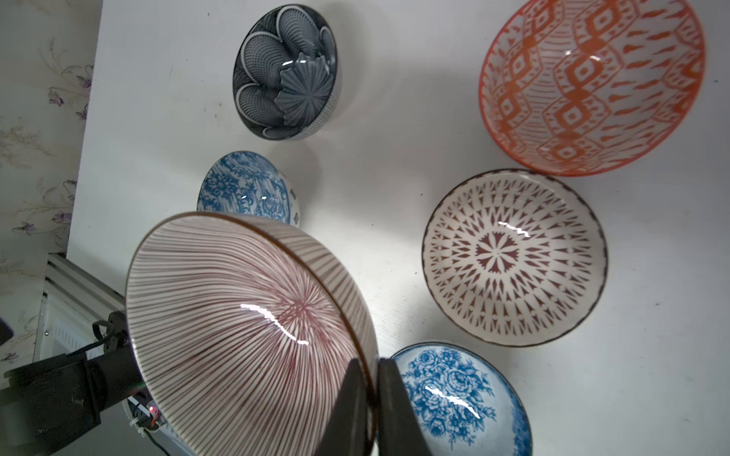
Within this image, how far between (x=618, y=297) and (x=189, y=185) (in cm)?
47.0

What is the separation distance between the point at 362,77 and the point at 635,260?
279 mm

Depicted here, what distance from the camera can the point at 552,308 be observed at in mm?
180

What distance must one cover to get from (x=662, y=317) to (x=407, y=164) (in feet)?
0.75

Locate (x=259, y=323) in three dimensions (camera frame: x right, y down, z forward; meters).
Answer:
(-0.058, 0.049, 0.140)

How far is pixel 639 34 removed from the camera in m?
0.17

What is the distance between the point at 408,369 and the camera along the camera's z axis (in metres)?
0.24

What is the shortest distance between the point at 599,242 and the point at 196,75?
45.3 cm

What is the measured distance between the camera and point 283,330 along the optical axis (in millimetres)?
143

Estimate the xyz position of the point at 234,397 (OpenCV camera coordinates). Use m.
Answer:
(-0.064, 0.077, 0.124)

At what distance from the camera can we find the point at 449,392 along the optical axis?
234 mm

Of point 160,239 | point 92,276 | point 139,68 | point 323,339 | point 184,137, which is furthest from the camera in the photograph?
point 92,276

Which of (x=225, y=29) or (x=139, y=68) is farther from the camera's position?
(x=139, y=68)

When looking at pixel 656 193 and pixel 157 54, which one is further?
pixel 157 54

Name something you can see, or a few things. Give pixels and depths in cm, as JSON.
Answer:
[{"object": "mauve bowl", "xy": [245, 327], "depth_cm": 13.6}, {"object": "red lattice bowl", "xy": [589, 87], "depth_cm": 19.5}]

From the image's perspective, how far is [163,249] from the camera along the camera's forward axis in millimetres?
103

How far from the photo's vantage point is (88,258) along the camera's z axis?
0.42m

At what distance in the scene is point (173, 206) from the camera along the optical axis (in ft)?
1.16
